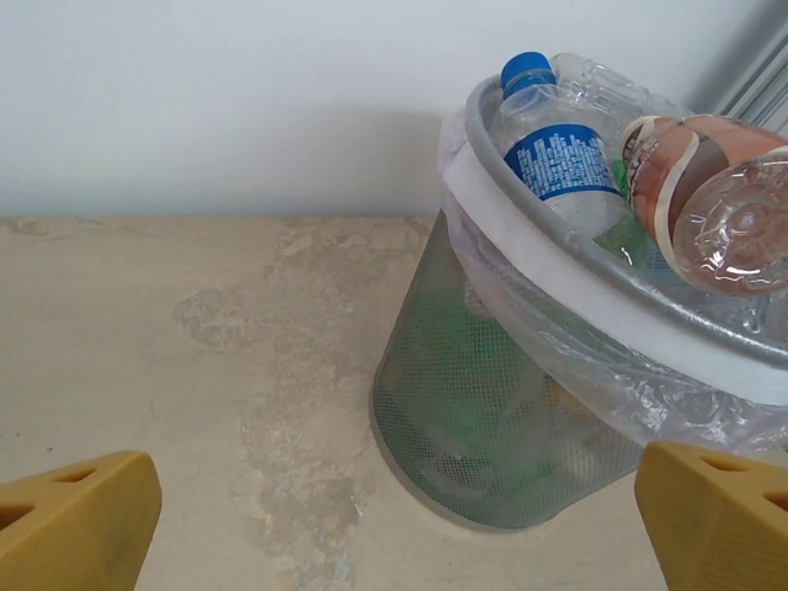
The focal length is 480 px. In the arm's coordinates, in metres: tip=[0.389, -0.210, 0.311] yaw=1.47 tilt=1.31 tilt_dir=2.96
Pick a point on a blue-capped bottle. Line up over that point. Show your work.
Blue-capped bottle: pixel (546, 132)
Going straight down, the gripper lands: below the image
Error right in the image ~ 0.078 m
Error up in the image ~ 0.192 m
Image right, in the arm's axes = (cos(yaw), sin(yaw)) = (cos(1.47), sin(1.47)) = (0.101, 0.995)
Image up, in the arm's axes = (-sin(yaw), cos(yaw)) = (-0.995, 0.101)
Move = error right * image right + error up * image up = 0.078 * (0.101, 0.995) + 0.192 * (-0.995, 0.101) = (-0.183, 0.097) m
Goal = tip + move = (0.389, -0.210) + (-0.183, 0.097) = (0.206, -0.113) m
Length of the move = sqrt((-0.183)**2 + 0.097**2) = 0.207 m
Lined up before the move (within 0.02 m)? 0.207 >= 0.02, so no
